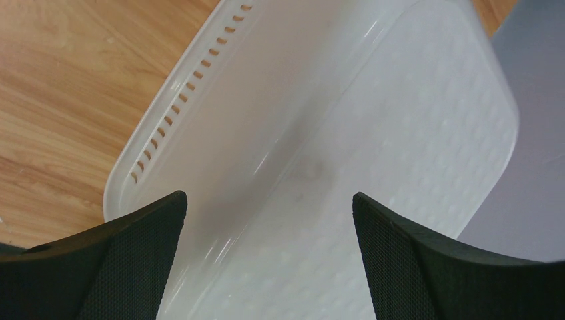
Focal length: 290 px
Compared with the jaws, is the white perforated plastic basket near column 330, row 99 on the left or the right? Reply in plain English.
My answer: right.
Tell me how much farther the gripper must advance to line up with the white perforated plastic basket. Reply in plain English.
Approximately 0.038 m.
